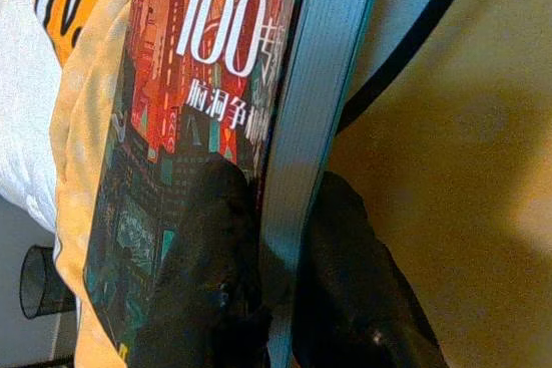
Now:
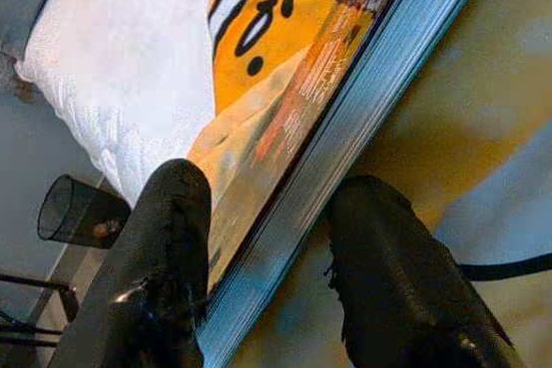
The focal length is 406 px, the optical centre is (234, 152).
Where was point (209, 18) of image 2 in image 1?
[36, 9]
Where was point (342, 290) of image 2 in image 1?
on the gripper
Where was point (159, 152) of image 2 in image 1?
[53, 170]
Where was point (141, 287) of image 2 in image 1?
on the gripper
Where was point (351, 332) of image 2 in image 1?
on the gripper
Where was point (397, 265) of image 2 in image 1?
on the gripper
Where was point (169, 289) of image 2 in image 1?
on the gripper
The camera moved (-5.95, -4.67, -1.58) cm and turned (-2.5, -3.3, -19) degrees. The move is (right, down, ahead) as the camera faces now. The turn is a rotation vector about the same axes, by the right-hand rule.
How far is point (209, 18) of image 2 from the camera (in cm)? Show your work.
Match in image 1: (36, 9)
Lens distortion: small
With the camera's turn undone = (36, 9) rotated by (2.5, 3.3, 19) degrees = (120, -61)
Shift in x = 120 - 209 = -89 px
Pixels from centre = 120 - 234 = -114 px
Depth = (focal length * move right - pixels from centre * move ahead) / shift = (406 * (-5.95) - (-114) * (-1.58)) / (-89) = (-2415.7 - 180.12) / (-89) = -2595.82 / (-89) = 29.2 cm
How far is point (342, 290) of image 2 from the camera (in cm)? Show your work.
Match in image 1: it moves with the camera, so can't triangulate
Depth by eye ~ 8.2 cm
